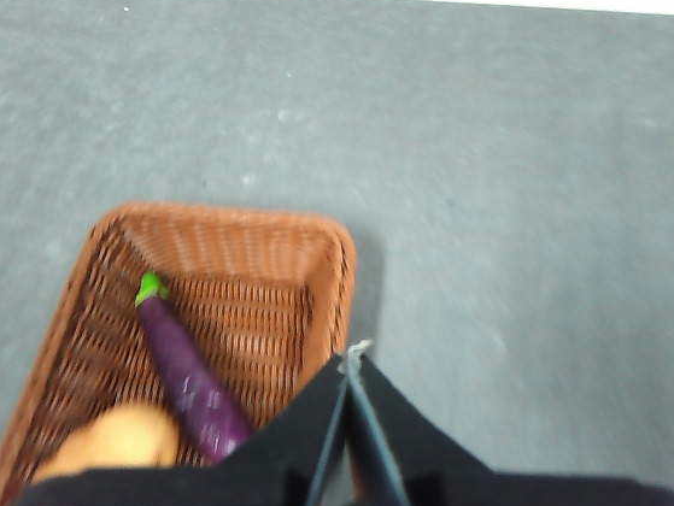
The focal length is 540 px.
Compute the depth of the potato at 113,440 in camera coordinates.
The depth is 318 mm.

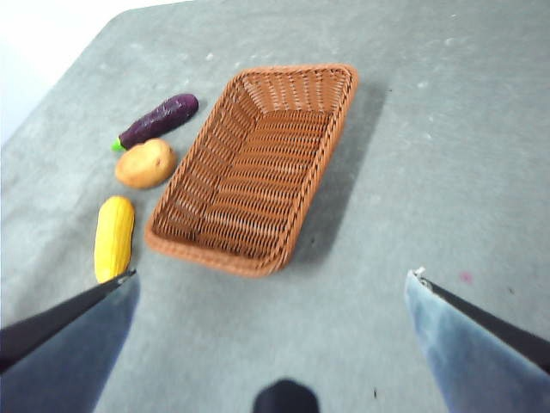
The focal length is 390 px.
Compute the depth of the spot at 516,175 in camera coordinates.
The depth is 392 mm.

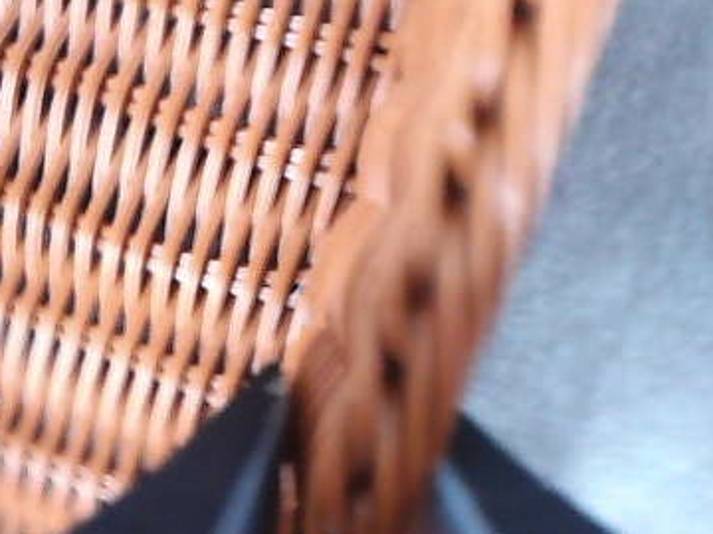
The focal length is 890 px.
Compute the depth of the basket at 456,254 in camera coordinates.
The depth is 91 mm.

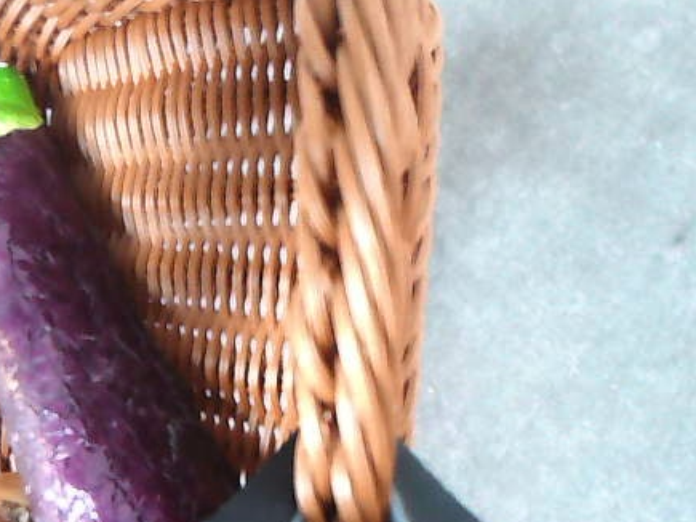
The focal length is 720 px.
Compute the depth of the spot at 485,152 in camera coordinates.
The depth is 318 mm.

